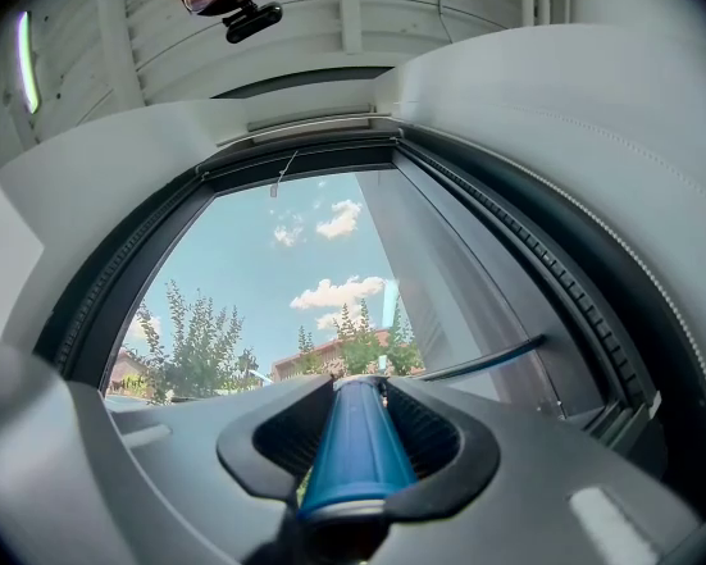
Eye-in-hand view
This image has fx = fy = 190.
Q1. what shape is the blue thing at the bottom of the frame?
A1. long and roughly cylindrical

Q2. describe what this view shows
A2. A wide-angle view of a gripper holding a blue, rod-like object in front of a dark-framed window, with trees and a partly cloudy blue sky outside.

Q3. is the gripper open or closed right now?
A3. It's closed around a blue object.

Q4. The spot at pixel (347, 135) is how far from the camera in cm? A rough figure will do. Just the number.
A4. 52

